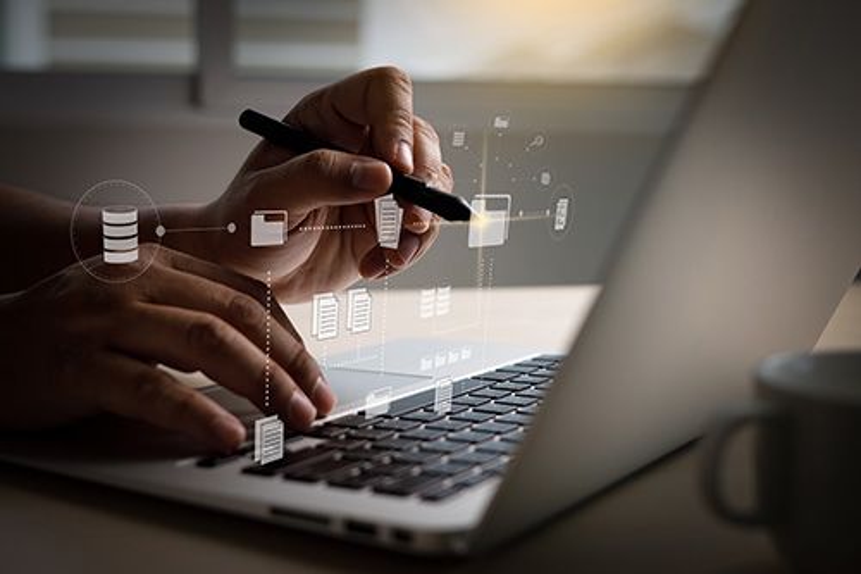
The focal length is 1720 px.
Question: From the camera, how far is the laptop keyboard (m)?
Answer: 0.980

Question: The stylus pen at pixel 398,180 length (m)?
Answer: 0.159

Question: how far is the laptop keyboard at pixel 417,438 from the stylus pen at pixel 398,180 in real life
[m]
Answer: 0.184

